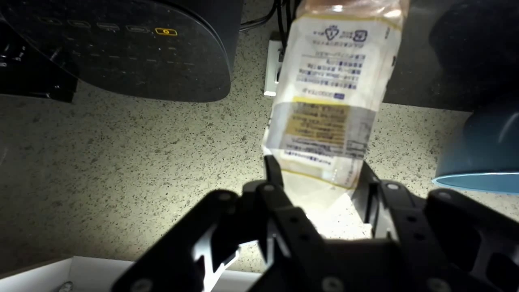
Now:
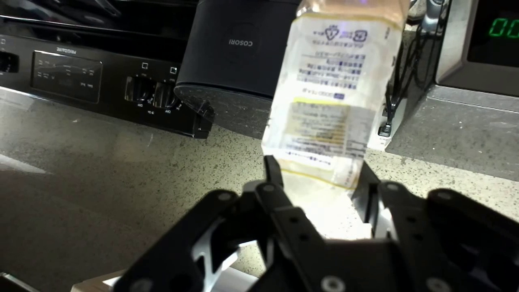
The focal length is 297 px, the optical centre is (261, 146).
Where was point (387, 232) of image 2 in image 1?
on the gripper
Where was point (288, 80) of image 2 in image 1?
moved
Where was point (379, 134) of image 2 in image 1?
[279, 80]
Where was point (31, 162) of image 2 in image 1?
out of view
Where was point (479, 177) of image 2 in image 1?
hidden
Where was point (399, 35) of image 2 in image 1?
moved
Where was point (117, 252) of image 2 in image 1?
out of view
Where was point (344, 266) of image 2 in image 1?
on the gripper
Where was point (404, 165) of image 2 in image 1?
hidden
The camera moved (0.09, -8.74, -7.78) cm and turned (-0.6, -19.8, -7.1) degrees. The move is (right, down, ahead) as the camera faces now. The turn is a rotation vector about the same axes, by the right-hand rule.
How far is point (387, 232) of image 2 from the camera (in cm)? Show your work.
Same point in image 1: it moves with the camera, so can't triangulate
Estimated depth ≈ 10.6 cm
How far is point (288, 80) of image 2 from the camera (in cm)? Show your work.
Same point in image 1: it moved, so can't triangulate
Estimated depth ≈ 16.8 cm
